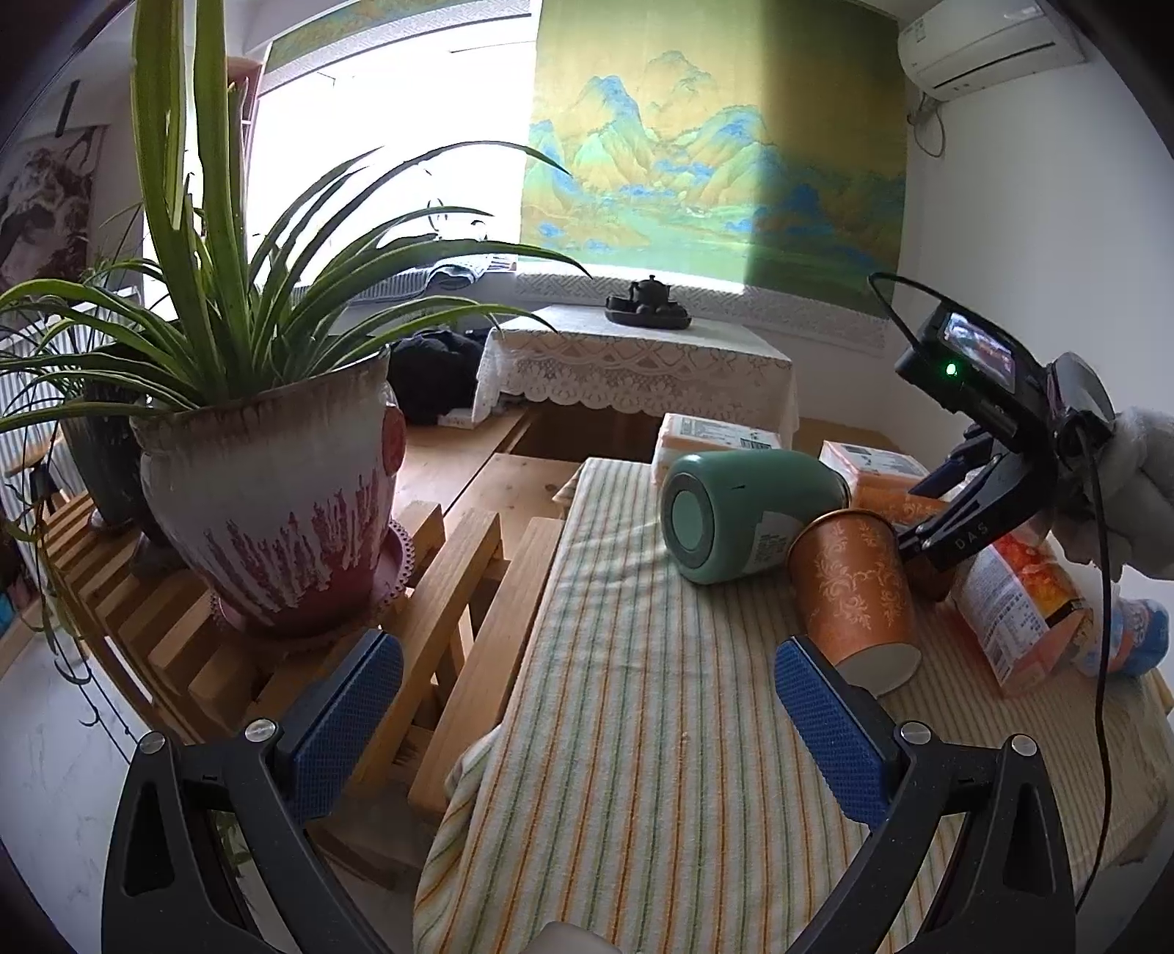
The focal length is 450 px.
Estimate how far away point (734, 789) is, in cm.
15.4
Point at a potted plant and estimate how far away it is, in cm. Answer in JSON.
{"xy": [266, 422], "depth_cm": 14.5}
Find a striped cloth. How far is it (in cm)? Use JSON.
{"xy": [646, 800], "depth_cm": 15.0}
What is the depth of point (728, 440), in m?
0.36
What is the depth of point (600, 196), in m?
1.39
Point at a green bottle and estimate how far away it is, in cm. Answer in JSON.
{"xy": [731, 508], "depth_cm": 23.3}
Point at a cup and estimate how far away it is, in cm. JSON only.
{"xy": [853, 597], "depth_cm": 18.7}
